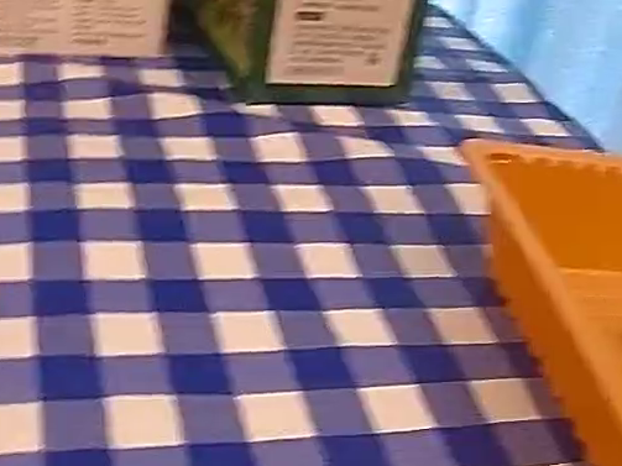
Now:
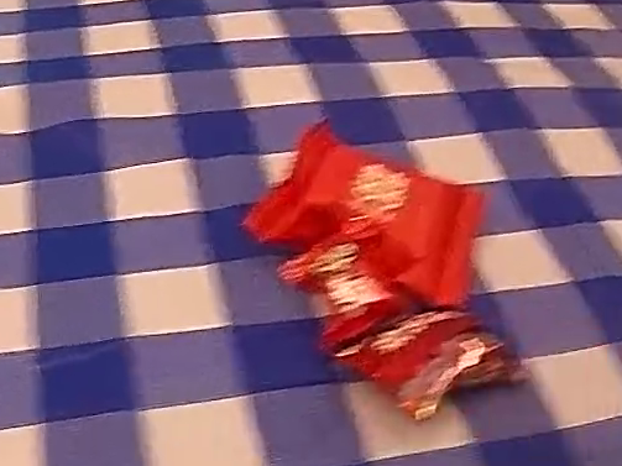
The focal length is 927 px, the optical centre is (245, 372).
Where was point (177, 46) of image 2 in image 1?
out of view
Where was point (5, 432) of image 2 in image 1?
out of view
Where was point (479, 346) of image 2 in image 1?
out of view
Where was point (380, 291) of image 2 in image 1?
out of view
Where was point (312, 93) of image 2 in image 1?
out of view
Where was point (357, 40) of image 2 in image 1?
out of view
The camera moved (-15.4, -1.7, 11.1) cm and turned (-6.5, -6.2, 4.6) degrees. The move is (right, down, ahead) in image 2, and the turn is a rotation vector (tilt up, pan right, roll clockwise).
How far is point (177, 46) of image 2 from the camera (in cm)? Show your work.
Same point in image 1: out of view, so can't triangulate
Depth by eye ≈ 37.4 cm
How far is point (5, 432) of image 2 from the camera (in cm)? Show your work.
Same point in image 1: out of view, so can't triangulate
Depth by eye ≈ 24.2 cm
